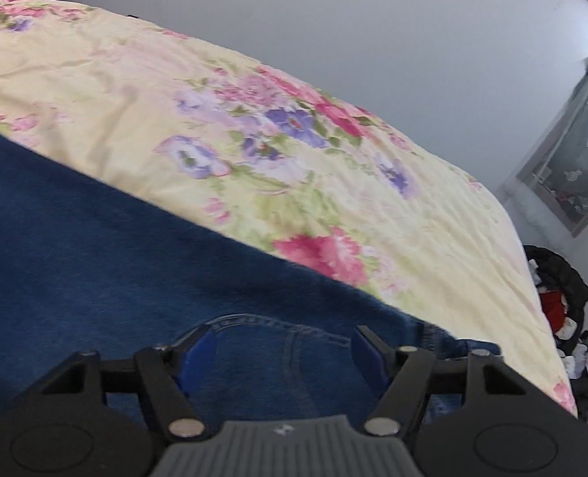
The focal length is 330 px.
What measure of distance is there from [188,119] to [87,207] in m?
0.201

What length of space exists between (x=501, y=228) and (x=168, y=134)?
0.617 m

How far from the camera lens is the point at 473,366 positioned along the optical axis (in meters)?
0.077

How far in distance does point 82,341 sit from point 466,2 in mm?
1925

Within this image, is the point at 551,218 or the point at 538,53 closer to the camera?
the point at 538,53

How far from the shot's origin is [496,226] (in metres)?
0.577

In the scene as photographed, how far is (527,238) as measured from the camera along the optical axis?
190.9 centimetres

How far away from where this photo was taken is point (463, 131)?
1621 mm

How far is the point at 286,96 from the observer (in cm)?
54.6

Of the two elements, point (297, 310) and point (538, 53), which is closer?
point (297, 310)

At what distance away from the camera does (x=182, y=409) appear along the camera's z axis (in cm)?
6.1

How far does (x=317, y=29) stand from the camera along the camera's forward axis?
144.0 centimetres

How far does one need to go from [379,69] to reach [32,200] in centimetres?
168.7

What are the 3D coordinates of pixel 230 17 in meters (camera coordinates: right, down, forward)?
(-0.325, -1.171, 1.450)

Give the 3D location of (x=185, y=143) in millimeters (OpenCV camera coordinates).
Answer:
(-115, -103, 334)

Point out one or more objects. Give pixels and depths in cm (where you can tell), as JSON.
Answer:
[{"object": "curtained window", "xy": [586, 149]}, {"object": "pants", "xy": [112, 242], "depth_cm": 21.0}]

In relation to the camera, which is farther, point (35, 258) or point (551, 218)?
point (551, 218)

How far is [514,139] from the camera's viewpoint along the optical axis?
1.584 m
